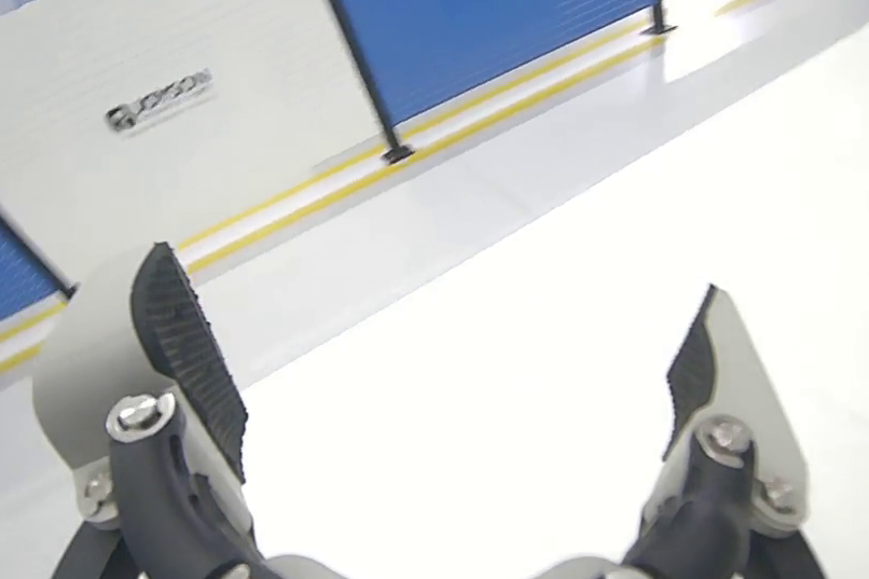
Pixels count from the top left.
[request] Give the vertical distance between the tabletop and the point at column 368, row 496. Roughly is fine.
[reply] 0 centimeters.
